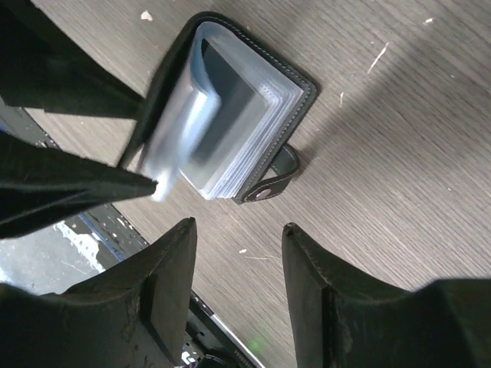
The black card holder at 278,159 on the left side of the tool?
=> No
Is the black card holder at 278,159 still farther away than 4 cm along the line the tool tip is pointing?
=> Yes
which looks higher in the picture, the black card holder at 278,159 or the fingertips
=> The black card holder at 278,159
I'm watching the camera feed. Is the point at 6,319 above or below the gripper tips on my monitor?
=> Below
